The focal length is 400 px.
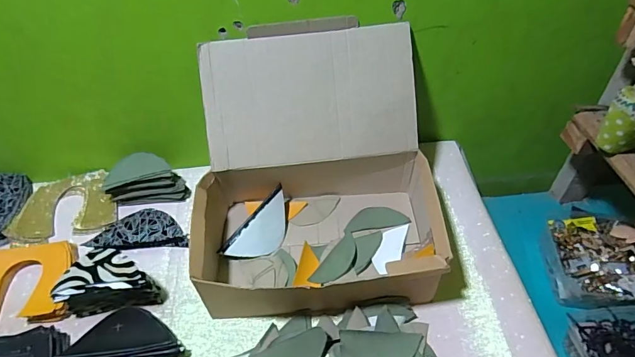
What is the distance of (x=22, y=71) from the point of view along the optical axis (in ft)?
1.992

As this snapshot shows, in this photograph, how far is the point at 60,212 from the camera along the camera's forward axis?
0.703 meters

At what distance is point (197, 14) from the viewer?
0.557 meters

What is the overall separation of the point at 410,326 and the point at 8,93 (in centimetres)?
69.7

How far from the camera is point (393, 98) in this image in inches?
23.59

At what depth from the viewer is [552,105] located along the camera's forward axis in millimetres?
751

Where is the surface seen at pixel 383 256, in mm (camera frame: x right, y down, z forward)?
(99, 116, 605)

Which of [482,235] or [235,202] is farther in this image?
[235,202]

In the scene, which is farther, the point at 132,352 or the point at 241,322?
the point at 241,322

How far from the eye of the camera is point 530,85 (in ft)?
2.346

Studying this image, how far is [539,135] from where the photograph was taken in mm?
801

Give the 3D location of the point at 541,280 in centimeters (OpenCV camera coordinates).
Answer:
(38.4, 17.4, 69.9)

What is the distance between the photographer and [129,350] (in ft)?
1.670

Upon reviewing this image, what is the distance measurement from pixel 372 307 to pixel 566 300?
1.198 ft

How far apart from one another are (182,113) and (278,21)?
0.758ft

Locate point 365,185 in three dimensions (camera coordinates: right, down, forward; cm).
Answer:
(8.1, 1.1, 68.4)

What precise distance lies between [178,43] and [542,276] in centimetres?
70.5

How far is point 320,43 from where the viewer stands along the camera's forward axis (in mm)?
587

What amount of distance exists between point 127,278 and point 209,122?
24.1 cm

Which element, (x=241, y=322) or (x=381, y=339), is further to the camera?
(x=241, y=322)

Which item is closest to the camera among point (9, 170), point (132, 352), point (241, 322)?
point (132, 352)

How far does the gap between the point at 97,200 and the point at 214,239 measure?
0.255 meters

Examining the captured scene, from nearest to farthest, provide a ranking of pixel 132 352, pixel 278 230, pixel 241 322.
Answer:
1. pixel 132 352
2. pixel 241 322
3. pixel 278 230
